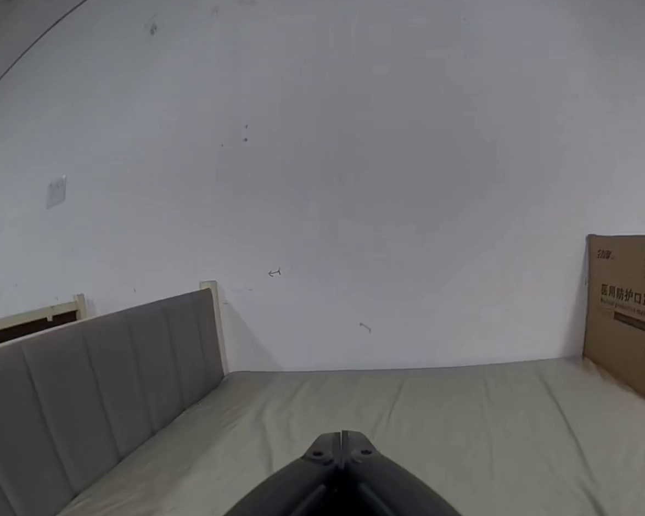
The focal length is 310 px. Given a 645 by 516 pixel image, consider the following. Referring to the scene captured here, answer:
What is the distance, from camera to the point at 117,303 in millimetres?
1325

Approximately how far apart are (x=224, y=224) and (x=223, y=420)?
2.403 feet

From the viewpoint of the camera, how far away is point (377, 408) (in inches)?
30.90

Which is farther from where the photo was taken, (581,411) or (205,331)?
(205,331)

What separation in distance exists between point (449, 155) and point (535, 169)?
34.5 centimetres

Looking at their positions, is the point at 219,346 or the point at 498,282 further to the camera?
the point at 219,346

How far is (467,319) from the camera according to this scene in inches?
41.07

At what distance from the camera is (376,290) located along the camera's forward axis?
3.618 ft

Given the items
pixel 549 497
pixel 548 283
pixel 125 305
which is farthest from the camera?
pixel 125 305

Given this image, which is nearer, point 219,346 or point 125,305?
point 219,346

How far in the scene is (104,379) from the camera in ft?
1.902

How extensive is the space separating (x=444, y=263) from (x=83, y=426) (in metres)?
1.169

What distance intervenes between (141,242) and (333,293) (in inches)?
35.39

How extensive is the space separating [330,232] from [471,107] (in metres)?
0.723

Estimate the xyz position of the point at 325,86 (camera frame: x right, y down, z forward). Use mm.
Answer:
(4, -670, 1112)

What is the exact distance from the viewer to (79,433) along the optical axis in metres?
0.465

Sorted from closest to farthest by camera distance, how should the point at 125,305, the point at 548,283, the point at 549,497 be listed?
1. the point at 549,497
2. the point at 548,283
3. the point at 125,305

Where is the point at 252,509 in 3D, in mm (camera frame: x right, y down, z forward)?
(-18, 59, 56)

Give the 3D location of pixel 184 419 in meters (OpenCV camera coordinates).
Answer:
(-0.416, 0.460, 0.781)

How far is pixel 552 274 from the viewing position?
0.977 meters

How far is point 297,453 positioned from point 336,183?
0.882 meters

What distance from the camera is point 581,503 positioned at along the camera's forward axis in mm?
289

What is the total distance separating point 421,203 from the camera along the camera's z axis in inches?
41.96
